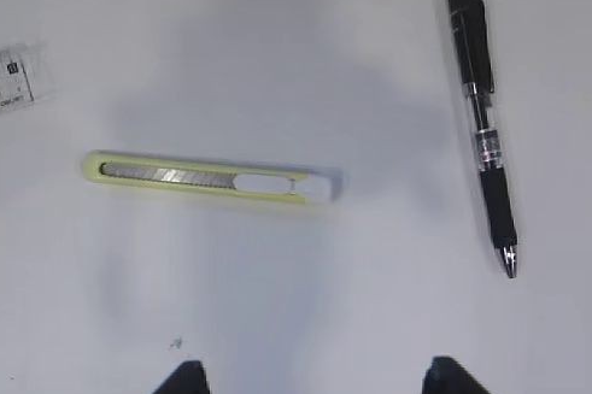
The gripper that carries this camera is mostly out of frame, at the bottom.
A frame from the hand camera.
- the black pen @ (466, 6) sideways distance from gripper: Right: 7.6cm.
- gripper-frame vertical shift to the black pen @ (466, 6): Up: 6.3cm.
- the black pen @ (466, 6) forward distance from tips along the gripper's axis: 19.8cm.
